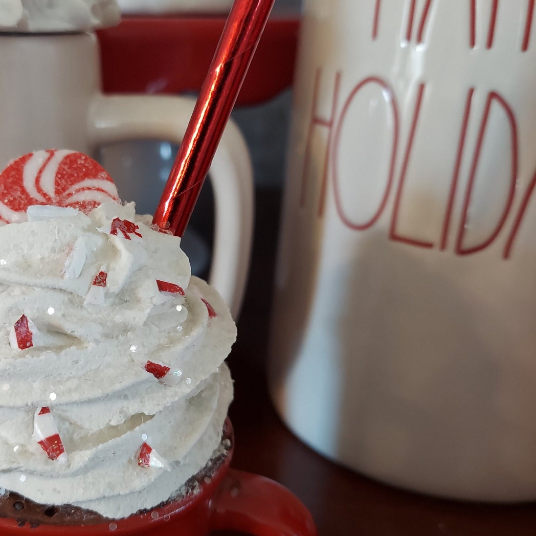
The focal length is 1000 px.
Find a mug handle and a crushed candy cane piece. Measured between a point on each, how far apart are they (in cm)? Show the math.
Mug handle: pixel (221, 176), depth ≈ 23.0 cm
Crushed candy cane piece: pixel (48, 435), depth ≈ 17.0 cm
Gap in the image plane ≈ 6.1 cm
Depth gap = 23.0 - 17.0 = 6.0 cm
Straight-line distance = √(gap in the image plane² + depth gap²) = √(6.1² + 6.0²) = 8.6 cm
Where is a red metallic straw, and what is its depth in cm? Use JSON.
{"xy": [216, 100], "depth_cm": 19.5}
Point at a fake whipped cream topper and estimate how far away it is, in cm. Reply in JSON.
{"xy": [75, 344], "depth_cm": 17.5}
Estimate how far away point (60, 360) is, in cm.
17.2
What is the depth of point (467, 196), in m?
0.217
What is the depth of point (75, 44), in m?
0.220
